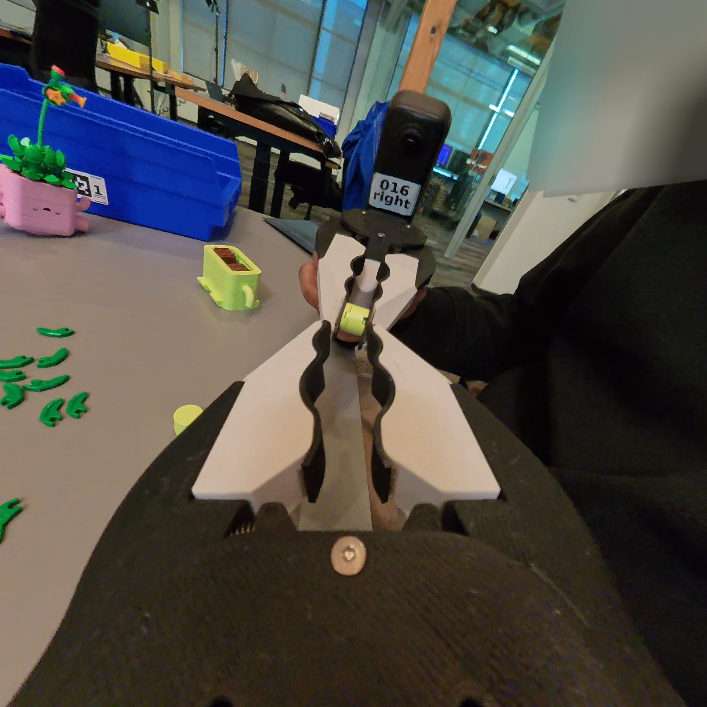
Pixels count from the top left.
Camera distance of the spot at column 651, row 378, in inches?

~7 inches

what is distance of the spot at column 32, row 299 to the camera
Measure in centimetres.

~23 centimetres

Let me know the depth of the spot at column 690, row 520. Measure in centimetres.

~14 centimetres

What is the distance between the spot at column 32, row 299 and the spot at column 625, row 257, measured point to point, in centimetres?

~45 centimetres

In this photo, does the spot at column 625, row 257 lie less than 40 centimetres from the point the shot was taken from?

yes

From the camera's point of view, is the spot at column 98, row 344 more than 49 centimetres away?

no

